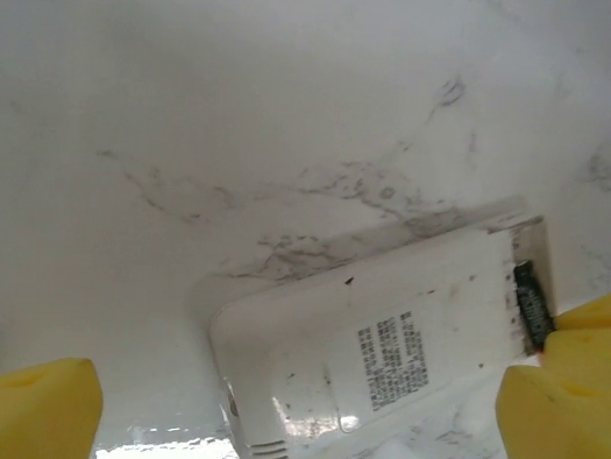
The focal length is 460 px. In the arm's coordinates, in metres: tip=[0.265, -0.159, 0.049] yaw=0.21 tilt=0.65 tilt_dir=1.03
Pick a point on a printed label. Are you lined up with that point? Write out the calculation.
Printed label: pixel (391, 344)
Going straight down, the gripper lands at: (260, 357)
Error right in the image: about 0.041 m
Error up in the image: about -0.001 m
Image right, in the arm's axes = (cos(yaw), sin(yaw)) = (cos(0.21), sin(0.21)) = (0.978, 0.208)
Image up, in the arm's axes = (-sin(yaw), cos(yaw)) = (-0.208, 0.978)
Move = error right * image right + error up * image up = 0.041 * (0.978, 0.208) + (-0.001) * (-0.208, 0.978) = (0.040, 0.008) m
New position = tip + move = (0.265, -0.159) + (0.040, 0.008) = (0.305, -0.151) m
Length of the move = sqrt(0.040^2 + 0.008^2) = 0.041 m
Lined up (within 0.02 m)? 0.041 >= 0.02, so no
